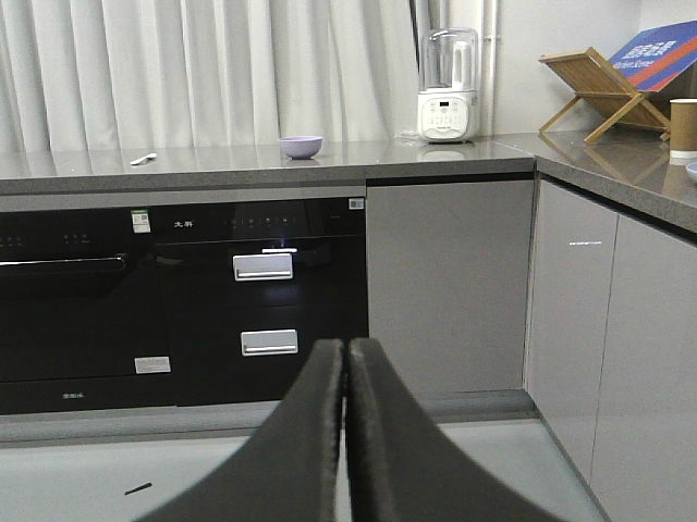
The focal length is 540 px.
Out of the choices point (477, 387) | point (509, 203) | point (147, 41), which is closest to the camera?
point (509, 203)

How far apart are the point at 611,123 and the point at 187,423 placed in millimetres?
1523

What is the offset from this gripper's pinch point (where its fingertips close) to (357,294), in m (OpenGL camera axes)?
(0.028, -0.108, -1.365)

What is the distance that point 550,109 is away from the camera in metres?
2.027

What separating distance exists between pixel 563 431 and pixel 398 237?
2.111 feet

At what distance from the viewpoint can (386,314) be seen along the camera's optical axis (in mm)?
1508

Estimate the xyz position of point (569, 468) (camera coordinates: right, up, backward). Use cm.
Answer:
(59.4, -60.3, -146.2)

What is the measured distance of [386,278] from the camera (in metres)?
1.477

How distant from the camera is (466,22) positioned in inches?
75.25

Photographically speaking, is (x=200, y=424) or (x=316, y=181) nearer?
(x=316, y=181)

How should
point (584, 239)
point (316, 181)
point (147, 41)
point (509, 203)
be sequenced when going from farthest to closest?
point (147, 41) > point (509, 203) > point (316, 181) > point (584, 239)

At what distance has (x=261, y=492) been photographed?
0.206 feet

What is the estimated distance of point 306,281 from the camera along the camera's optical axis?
1474mm

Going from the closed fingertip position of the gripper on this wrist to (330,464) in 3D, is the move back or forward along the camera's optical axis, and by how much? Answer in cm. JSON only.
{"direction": "back", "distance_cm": 4.8}

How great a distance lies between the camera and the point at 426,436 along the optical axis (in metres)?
0.080

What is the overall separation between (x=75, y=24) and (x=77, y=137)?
0.394m

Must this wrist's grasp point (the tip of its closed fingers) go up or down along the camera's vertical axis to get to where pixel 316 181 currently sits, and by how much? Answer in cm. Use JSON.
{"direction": "up", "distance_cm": 19.2}

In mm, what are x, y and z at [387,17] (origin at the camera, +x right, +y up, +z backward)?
(143, 814, -1948)

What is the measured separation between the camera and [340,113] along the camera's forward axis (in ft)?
6.655

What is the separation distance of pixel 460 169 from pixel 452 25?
75.0 cm

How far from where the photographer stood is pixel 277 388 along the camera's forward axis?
156.8 cm

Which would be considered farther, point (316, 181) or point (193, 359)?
point (193, 359)

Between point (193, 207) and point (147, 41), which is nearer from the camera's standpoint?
point (193, 207)

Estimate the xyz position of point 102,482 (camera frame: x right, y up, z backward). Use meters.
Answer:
(-0.659, -0.645, -1.471)

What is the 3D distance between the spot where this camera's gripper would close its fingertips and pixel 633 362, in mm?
1077

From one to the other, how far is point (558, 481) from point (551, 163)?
82.5 cm

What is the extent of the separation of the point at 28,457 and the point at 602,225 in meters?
1.662
